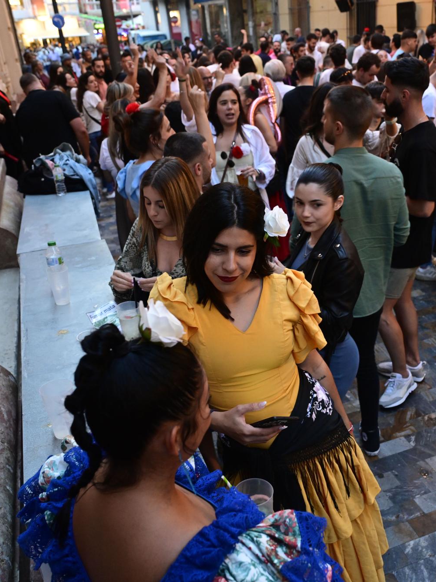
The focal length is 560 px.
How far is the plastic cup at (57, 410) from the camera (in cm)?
231.4
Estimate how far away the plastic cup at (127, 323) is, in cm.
247.7
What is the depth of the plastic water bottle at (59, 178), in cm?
581.2
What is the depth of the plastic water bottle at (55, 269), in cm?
337.7
